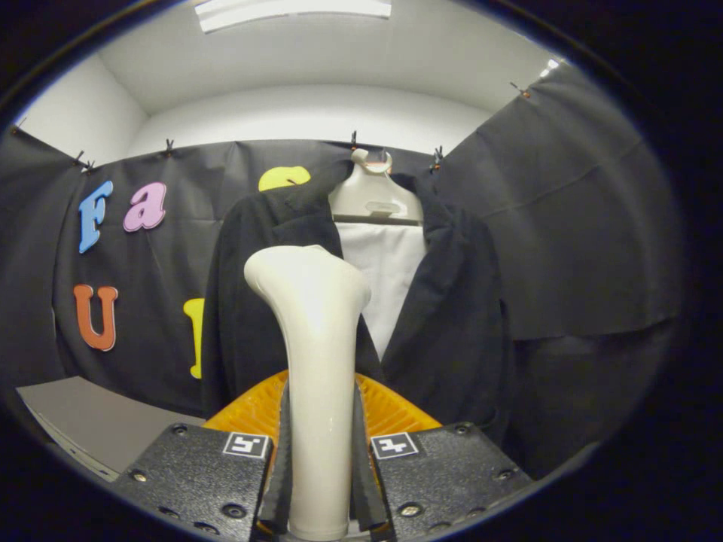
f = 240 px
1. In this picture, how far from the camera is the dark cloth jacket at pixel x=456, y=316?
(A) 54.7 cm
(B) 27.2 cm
B
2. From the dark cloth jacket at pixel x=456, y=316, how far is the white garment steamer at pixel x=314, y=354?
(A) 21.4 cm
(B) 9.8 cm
A
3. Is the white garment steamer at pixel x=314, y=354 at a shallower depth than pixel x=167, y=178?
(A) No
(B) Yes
B
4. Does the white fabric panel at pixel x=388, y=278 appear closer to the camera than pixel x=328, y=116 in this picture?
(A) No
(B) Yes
B
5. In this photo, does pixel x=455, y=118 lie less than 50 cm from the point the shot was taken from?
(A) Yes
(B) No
B
